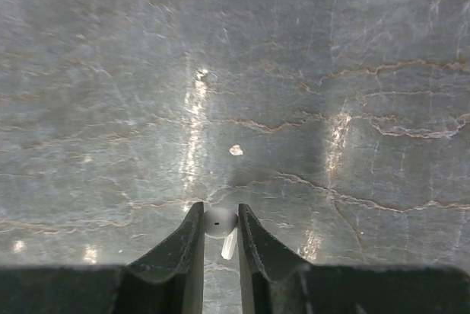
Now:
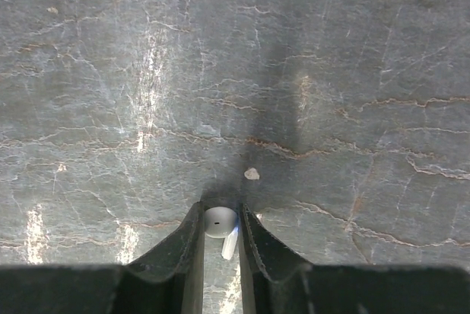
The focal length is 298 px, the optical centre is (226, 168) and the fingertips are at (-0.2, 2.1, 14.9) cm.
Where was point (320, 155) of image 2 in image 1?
[292, 127]
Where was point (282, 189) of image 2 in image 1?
[263, 162]
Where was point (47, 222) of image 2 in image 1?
[77, 208]
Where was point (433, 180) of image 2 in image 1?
[400, 141]
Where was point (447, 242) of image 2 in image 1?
[430, 205]
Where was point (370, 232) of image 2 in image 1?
[351, 198]
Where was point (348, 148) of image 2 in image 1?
[315, 119]
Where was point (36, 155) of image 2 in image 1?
[70, 150]
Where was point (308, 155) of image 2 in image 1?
[281, 128]
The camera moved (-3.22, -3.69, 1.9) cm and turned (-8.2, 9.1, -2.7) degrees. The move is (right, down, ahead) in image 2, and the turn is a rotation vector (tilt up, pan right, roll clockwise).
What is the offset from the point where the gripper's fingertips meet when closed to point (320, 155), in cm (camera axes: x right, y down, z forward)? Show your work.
Match in image 1: (292, 127)
Lens distortion: small
Without the rotation = (292, 127) rotated by (8.2, -9.1, 2.7) degrees = (248, 86)
Parallax in x = 248 - 320 = -72 px
Pixels from centre = 248 - 226 = 22 px
Depth = (focal length × move right - pixels from centre × move ahead) / parallax = (298 × (-3.22) - 22 × 1.9) / (-72) = (-959.56 - 41.8) / (-72) = -1001.36 / (-72) = 13.9 cm
Right of the camera = (x - centre x) × depth / focal length = (320 - 226) × 13.9 / 298 = 4.4 cm
Down from the camera = (y - centre y) × depth / focal length = (155 - 168) × 13.9 / 298 = -0.6 cm
Offset = (right, down, depth) - fingertips = (4.4, -0.6, 13.9) - (-0.2, 2.1, 14.9) = (4.6, -2.7, -1.0) cm
Between the fingers? no
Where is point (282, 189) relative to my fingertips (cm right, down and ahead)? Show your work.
Match in image 1: (263, 162)
Lens distortion: small
Without the rotation = (263, 162) rotated by (8.2, -9.1, 2.7) degrees = (217, 120)
Parallax in y = 120 - 189 = -69 px
Pixels from centre = 120 - 168 = -48 px
Depth = (focal length × move down - pixels from centre × move ahead) / parallax = (298 × (-3.69) - (-48) × 1.9) / (-69) = (-1099.62 - (-91.2)) / (-69) = -1008.42 / (-69) = 14.6 cm
Right of the camera = (x - centre x) × depth / focal length = (282 - 226) × 14.6 / 298 = 2.7 cm
Down from the camera = (y - centre y) × depth / focal length = (189 - 168) × 14.6 / 298 = 1.0 cm
Offset = (right, down, depth) - fingertips = (2.7, 1.0, 14.6) - (-0.2, 2.1, 14.9) = (2.9, -1.1, -0.3) cm
Between the fingers? maybe
